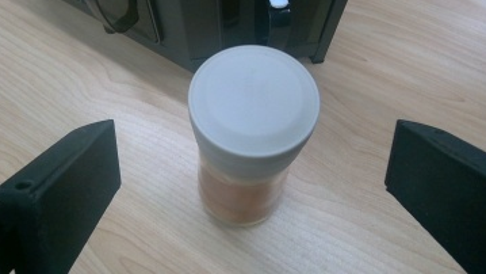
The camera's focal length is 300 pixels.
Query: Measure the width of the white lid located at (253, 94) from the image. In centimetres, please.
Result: 5.0cm
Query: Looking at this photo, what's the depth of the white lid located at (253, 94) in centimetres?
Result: 11.9cm
